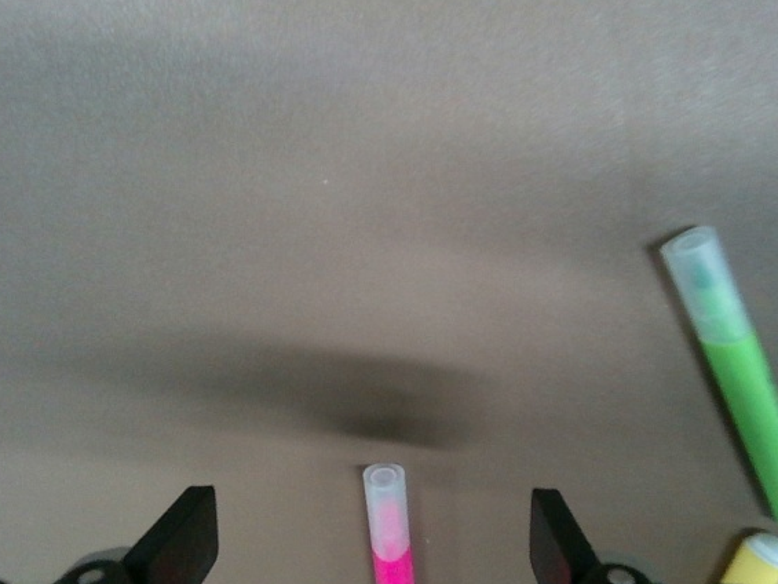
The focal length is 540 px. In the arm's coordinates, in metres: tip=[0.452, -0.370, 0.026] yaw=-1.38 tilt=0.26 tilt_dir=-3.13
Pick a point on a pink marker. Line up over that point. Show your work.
Pink marker: pixel (383, 478)
Spot straight below the gripper: (384, 451)
Error right in the image: about -0.001 m
Error up in the image: about -0.010 m
Image right, in the arm's axes = (cos(yaw), sin(yaw)) = (cos(-1.38), sin(-1.38)) = (0.190, -0.982)
Image up, in the arm's axes = (-sin(yaw), cos(yaw)) = (0.982, 0.190)
Move = error right * image right + error up * image up = -0.001 * (0.190, -0.982) + (-0.010) * (0.982, 0.190) = (-0.010, -0.001) m
New position = tip + move = (0.452, -0.370) + (-0.010, -0.001) = (0.442, -0.371) m
Length of the move = sqrt((-0.010)^2 + (-0.001)^2) = 0.010 m
Lined up to begin with (within 0.02 m)? 0.010 < 0.02, so yes
